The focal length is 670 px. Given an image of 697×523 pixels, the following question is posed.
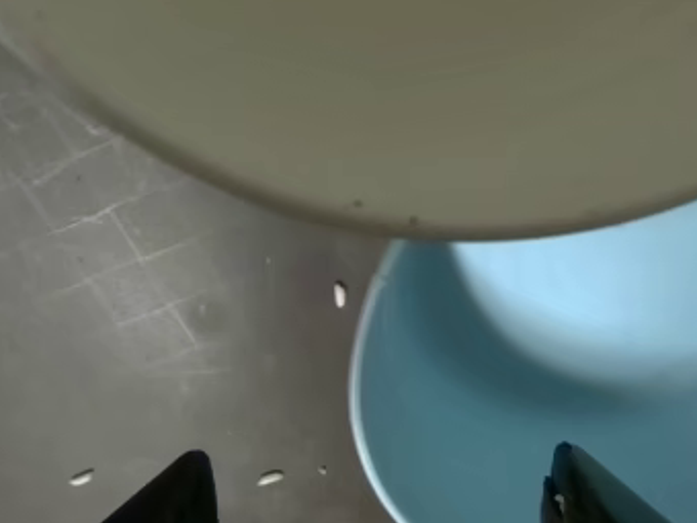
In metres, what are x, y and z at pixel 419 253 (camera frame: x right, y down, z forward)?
(0.015, -0.002, 0.141)

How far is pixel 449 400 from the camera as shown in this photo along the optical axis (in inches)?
5.66

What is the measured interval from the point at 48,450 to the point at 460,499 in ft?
0.336

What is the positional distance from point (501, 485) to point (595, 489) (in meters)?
0.073

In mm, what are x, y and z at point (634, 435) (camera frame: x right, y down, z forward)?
(68, 41, 154)

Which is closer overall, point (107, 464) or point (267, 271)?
point (267, 271)

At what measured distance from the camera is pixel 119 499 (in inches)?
6.96

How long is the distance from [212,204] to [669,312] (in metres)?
0.109

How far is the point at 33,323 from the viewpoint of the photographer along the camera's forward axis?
0.150m

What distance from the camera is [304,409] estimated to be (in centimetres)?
16.6

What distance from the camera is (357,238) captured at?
144 mm

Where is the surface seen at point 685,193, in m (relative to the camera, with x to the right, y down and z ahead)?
(0.026, -0.005, 0.050)

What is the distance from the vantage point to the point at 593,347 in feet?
0.520

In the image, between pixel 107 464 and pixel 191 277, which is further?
pixel 107 464

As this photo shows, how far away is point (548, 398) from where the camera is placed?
15.8 cm

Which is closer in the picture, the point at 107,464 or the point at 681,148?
the point at 681,148

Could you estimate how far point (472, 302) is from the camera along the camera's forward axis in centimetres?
15.0

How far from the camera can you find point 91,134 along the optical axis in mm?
130

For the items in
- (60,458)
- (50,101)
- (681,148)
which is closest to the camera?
(681,148)

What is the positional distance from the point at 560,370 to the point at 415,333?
4.5cm

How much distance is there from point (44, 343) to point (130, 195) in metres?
0.043

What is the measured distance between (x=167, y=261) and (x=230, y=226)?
16 mm

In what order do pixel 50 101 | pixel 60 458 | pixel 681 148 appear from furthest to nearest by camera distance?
pixel 60 458 > pixel 50 101 > pixel 681 148
